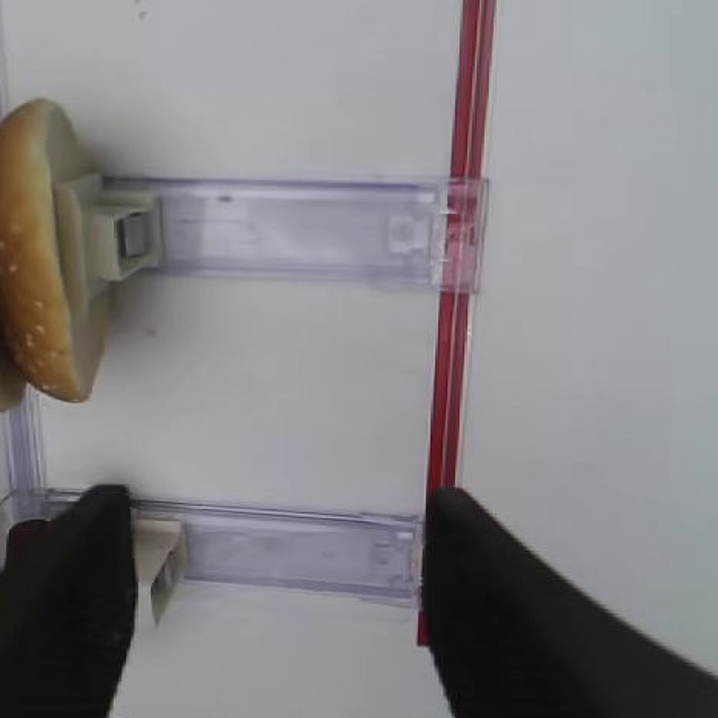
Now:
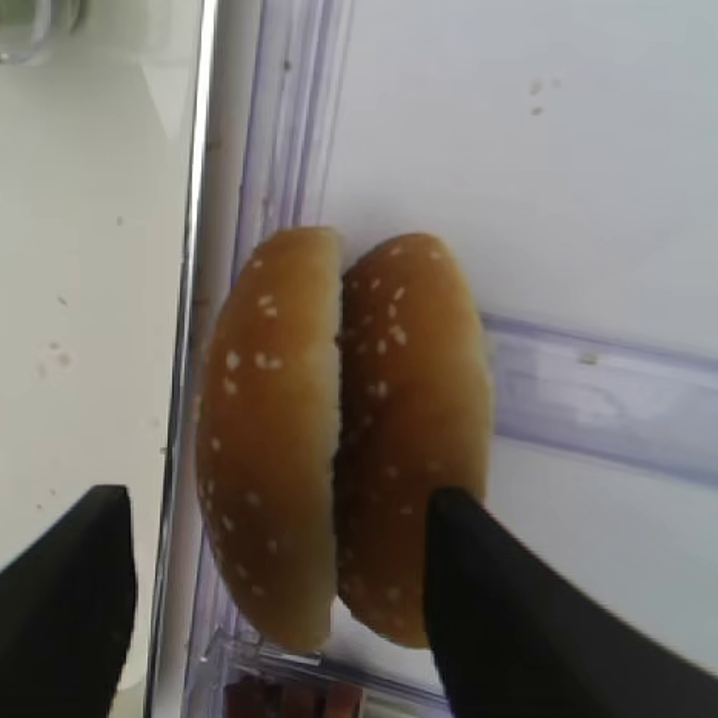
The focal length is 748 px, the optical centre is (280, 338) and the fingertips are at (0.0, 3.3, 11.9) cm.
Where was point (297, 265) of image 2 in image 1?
out of view
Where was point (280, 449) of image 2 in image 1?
out of view
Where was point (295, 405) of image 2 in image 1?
out of view
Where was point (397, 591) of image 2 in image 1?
[30, 337]
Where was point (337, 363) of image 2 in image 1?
out of view
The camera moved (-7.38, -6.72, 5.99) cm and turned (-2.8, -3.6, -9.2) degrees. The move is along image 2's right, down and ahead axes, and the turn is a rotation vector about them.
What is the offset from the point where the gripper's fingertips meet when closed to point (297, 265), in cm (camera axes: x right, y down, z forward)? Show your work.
In image 1: out of view, so can't triangulate
Depth by eye ≈ 13.6 cm
Right of the camera = (x − centre x) × depth ÷ focal length = (297 − 280) × 13.6 ÷ 748 = 0.3 cm
Down from the camera = (y − centre y) × depth ÷ focal length = (265 − 338) × 13.6 ÷ 748 = -1.3 cm
From the fingertips = (right, down, depth) − fingertips = (0.3, -1.3, 13.6) − (0.0, 3.3, 11.9) = (0.3, -4.6, 1.7) cm
Would the fingertips close on that exact spot? no
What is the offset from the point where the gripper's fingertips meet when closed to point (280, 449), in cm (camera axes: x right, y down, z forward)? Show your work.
In image 1: out of view, so can't triangulate
Depth by eye ≈ 12.2 cm
Right of the camera = (x − centre x) × depth ÷ focal length = (280 − 280) × 12.2 ÷ 748 = 0.0 cm
Down from the camera = (y − centre y) × depth ÷ focal length = (449 − 338) × 12.2 ÷ 748 = 1.8 cm
From the fingertips = (right, down, depth) − fingertips = (0.0, 1.8, 12.2) − (0.0, 3.3, 11.9) = (0.0, -1.5, 0.3) cm
Would the fingertips close on that exact spot? maybe
